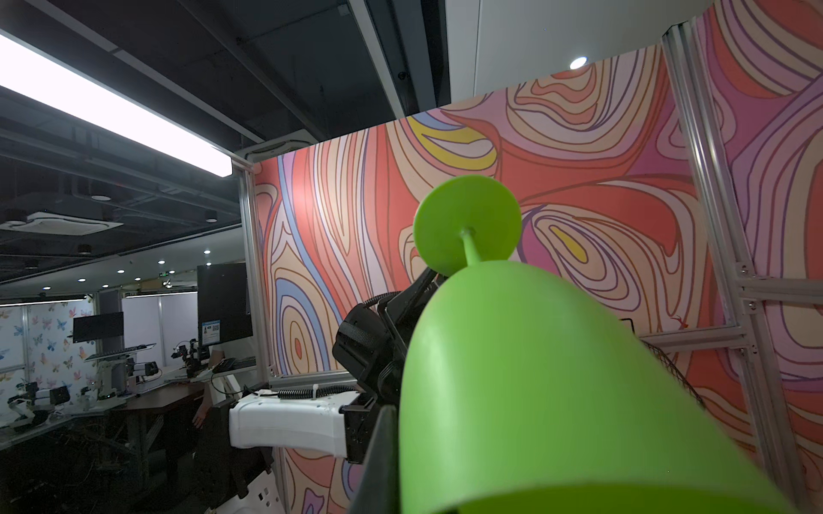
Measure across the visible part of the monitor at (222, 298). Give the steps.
Actual span ≈ 22.4 cm
Edge pixels: (219, 264), (226, 341)
Span in pixels = √((226 - 219)² + (341 - 264)²) = 77 px
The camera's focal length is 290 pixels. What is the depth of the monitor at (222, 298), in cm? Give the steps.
Distance from the camera = focal length · actual span / span in pixels = 290 · 22.4 / 77 = 84.4 cm
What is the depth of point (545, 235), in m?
0.632
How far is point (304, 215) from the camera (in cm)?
76.5
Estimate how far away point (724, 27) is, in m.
0.517
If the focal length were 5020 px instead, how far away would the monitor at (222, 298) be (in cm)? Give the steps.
Distance from the camera = focal length · actual span / span in pixels = 5020 · 22.4 / 77 = 1460.4 cm
